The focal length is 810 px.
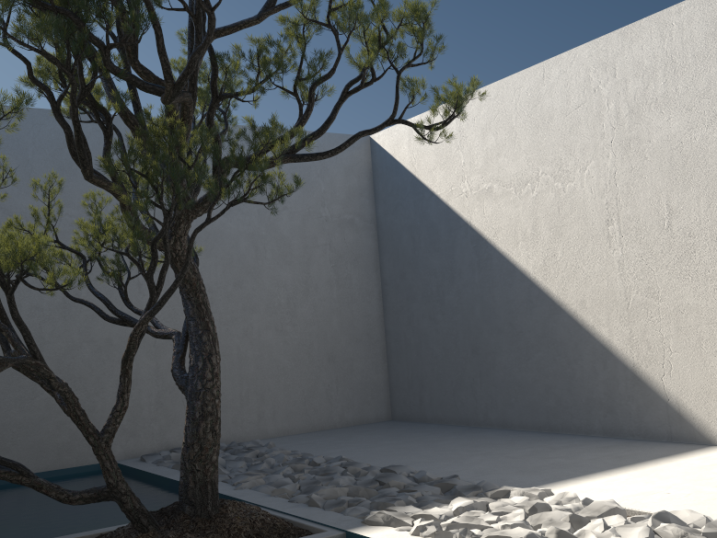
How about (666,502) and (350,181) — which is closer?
(666,502)

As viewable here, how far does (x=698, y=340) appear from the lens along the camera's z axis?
511cm

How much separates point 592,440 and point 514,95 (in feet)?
8.72

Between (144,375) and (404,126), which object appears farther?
(404,126)

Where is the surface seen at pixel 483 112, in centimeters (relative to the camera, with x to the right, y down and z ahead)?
(101, -126, 666)

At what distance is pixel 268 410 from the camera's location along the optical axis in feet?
23.0

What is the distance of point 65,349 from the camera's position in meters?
6.12

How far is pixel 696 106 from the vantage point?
511 cm

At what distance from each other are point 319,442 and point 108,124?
3744 millimetres

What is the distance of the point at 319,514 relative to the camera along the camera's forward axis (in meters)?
3.84

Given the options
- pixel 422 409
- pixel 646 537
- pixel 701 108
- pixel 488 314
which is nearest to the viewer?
pixel 646 537

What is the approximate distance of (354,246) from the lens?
7.72m

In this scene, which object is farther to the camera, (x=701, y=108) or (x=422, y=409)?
(x=422, y=409)

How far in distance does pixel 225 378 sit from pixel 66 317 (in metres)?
1.42

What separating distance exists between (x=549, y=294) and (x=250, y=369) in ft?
8.53

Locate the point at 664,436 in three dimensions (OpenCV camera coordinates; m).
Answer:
(1.99, 1.09, 5.31)

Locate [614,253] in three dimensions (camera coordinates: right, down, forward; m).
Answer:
(1.74, -0.10, 5.62)

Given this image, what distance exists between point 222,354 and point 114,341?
930mm

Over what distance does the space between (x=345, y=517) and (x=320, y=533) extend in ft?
0.89

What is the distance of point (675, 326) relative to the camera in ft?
17.2

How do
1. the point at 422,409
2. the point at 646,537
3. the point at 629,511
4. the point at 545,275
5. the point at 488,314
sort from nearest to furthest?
the point at 646,537
the point at 629,511
the point at 545,275
the point at 488,314
the point at 422,409

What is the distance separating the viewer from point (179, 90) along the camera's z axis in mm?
2882

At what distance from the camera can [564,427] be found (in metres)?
6.00
